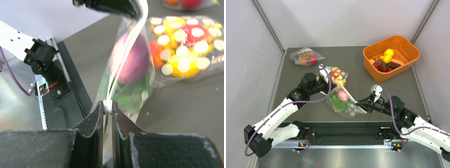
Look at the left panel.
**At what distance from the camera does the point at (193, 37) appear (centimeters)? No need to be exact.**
34 centimeters

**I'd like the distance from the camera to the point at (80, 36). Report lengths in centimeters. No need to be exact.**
66 centimeters

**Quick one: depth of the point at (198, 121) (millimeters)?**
315 millimeters

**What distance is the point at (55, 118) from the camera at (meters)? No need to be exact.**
0.42 meters

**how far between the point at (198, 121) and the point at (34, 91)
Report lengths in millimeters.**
543 millimeters

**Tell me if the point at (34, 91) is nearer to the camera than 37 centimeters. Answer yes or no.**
no

